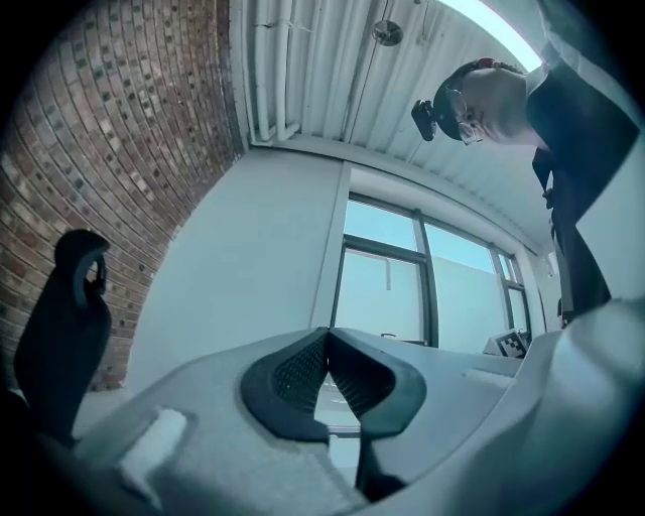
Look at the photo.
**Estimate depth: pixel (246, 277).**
77.4 centimetres

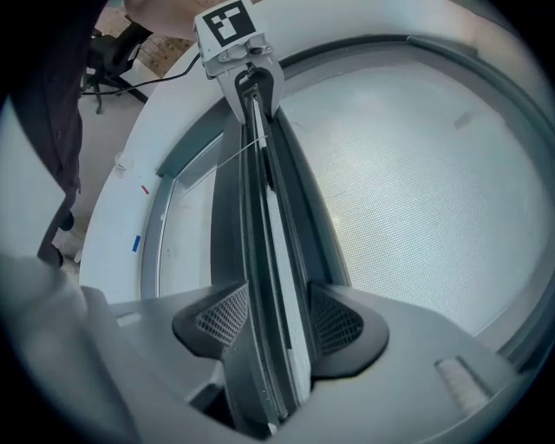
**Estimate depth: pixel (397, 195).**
15.9 centimetres

